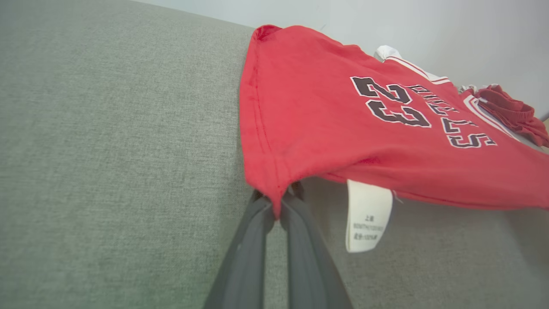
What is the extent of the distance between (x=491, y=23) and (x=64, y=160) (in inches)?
39.24

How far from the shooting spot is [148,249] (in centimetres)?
11.0

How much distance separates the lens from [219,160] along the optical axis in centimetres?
15.2

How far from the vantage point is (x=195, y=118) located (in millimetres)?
169

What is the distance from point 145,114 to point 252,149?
0.089m

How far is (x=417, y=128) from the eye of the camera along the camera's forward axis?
0.235 m

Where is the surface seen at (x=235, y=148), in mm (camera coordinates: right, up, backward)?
(-30, 4, -161)

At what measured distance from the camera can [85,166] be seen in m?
0.125

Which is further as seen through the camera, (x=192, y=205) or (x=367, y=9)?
(x=367, y=9)

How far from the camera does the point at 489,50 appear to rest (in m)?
0.657

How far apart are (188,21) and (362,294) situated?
368 millimetres

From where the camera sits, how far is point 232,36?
0.963ft

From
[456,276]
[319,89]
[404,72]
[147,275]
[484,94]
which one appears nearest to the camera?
[147,275]

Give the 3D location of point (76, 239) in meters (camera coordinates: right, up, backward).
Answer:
(-0.104, -0.045, -0.104)

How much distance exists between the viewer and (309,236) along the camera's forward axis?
0.220 feet

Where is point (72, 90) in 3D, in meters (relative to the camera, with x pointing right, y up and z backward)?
(-0.156, 0.050, -0.157)

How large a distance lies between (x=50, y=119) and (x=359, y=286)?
0.775 ft

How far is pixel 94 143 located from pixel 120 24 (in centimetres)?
18.5

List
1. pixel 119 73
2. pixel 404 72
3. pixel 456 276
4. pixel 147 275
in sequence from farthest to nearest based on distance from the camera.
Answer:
pixel 404 72
pixel 119 73
pixel 456 276
pixel 147 275

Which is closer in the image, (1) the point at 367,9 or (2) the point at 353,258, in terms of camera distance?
(2) the point at 353,258

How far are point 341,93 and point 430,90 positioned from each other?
0.656 feet

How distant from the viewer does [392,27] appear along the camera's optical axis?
573 millimetres

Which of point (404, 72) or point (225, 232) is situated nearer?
point (225, 232)
